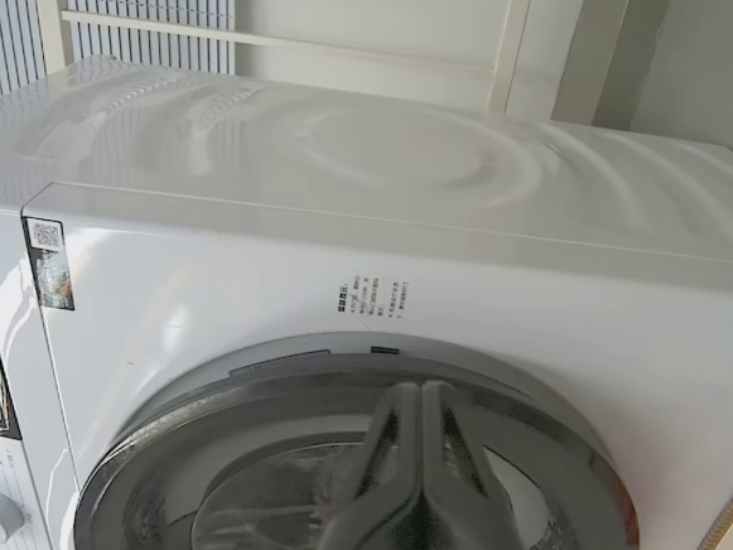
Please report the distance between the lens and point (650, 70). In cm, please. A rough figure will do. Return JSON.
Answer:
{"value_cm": 118}
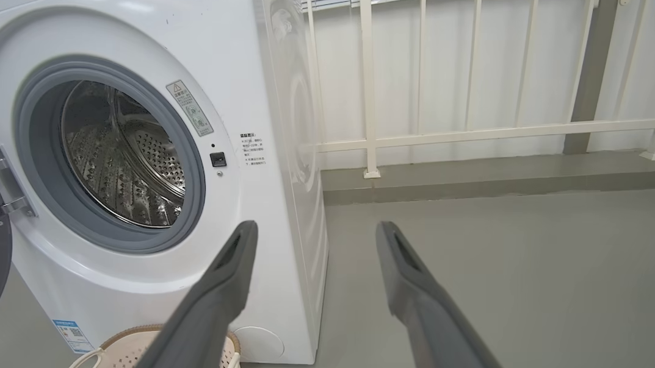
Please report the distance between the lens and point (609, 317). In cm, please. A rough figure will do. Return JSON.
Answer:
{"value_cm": 70}
